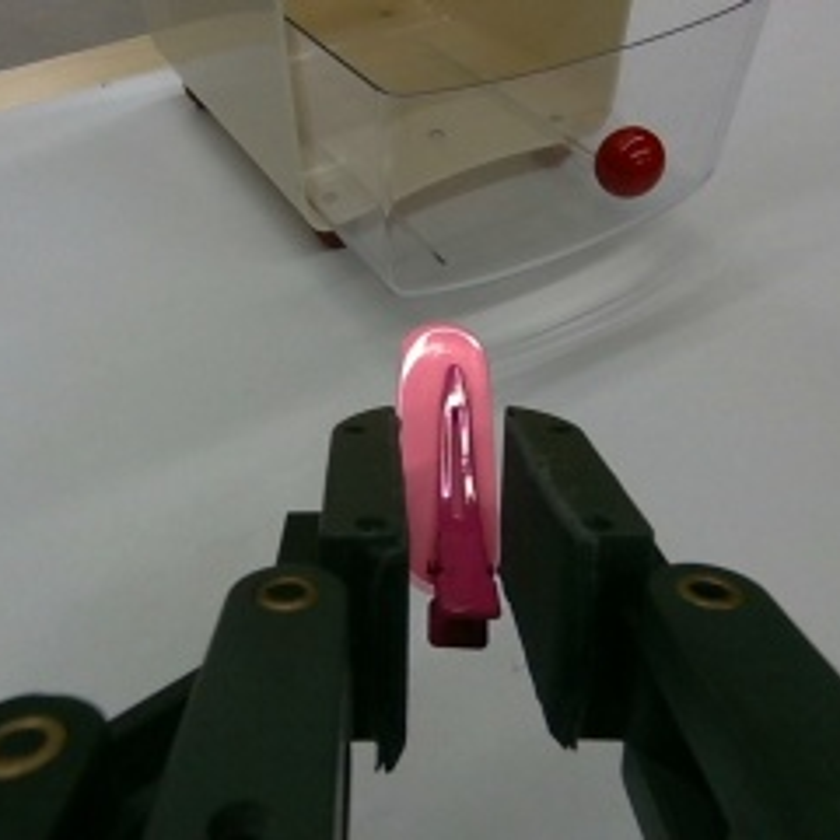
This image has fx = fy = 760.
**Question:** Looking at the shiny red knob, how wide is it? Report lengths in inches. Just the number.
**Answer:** 0.6

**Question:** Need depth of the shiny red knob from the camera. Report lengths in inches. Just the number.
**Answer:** 7.4

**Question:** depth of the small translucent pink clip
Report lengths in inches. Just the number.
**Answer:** 4.3

